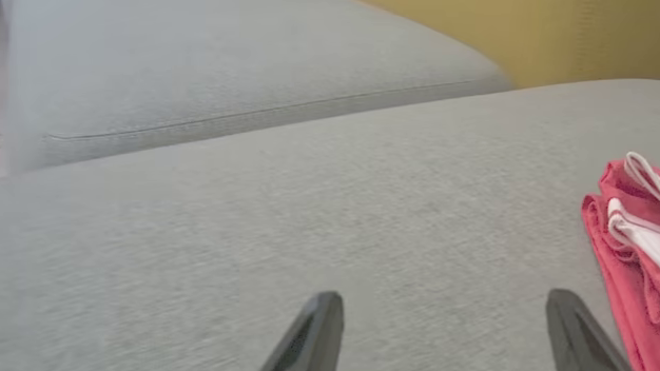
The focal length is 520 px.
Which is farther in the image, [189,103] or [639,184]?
[189,103]

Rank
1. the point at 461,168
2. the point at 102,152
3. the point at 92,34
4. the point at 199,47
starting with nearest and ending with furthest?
the point at 461,168, the point at 102,152, the point at 199,47, the point at 92,34

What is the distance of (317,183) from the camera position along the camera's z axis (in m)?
0.275

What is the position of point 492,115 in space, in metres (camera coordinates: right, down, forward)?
(0.122, -0.054, 0.386)

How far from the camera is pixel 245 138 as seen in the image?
1.181 ft

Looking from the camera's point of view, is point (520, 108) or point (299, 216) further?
point (520, 108)

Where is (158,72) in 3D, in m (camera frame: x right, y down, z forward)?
(-0.163, -0.108, 0.571)

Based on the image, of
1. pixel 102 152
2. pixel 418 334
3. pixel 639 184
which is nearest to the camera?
pixel 418 334

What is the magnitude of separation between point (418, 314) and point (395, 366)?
0.085ft

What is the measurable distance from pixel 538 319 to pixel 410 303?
0.156 feet

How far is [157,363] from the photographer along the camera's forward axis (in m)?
0.169

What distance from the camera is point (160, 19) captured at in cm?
72.2

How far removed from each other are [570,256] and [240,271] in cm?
13.6

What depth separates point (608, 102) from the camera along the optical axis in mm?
417

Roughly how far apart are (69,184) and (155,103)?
0.236m

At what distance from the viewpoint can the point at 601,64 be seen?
65.5 centimetres

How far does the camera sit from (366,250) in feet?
0.710

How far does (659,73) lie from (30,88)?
78.0 cm

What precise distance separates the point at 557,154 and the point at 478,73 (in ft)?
1.214

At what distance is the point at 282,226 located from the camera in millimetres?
237

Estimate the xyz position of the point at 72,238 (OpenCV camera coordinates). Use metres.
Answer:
(-0.108, 0.024, 0.244)

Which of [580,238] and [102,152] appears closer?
[580,238]

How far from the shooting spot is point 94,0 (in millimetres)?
867
